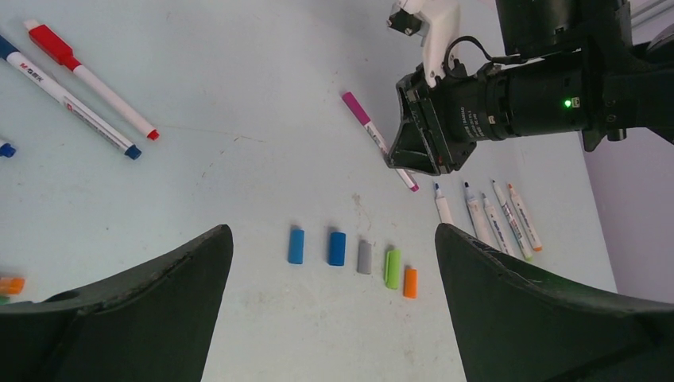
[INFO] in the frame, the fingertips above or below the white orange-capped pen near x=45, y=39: below
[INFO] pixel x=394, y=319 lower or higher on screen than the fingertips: lower
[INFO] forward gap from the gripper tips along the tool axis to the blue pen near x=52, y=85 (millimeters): 128
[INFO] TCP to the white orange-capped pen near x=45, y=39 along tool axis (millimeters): 157
